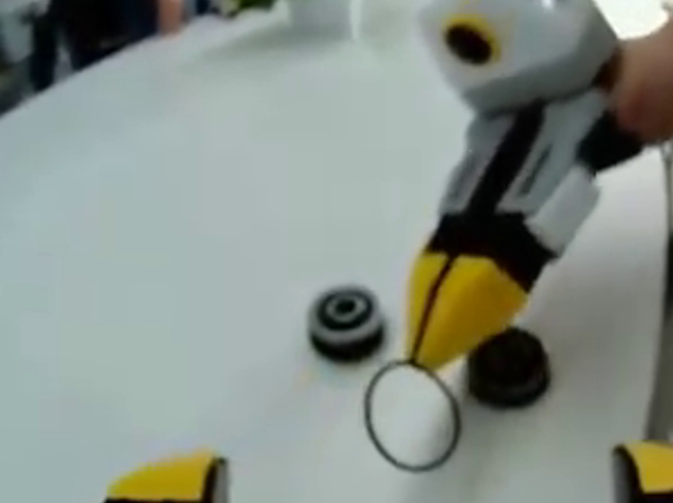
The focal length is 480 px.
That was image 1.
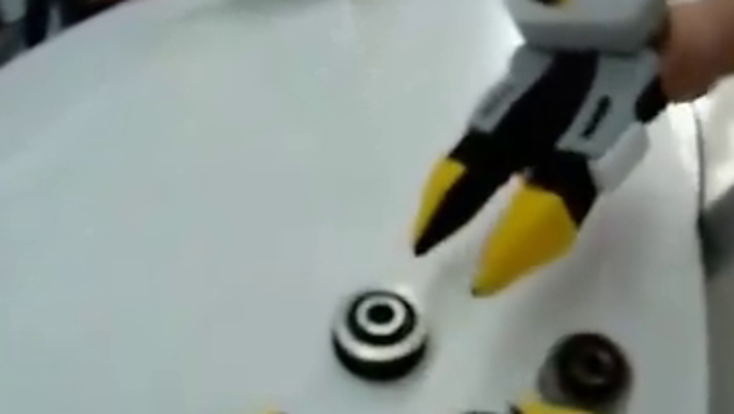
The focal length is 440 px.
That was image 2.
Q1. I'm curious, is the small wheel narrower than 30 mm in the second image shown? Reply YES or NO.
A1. NO

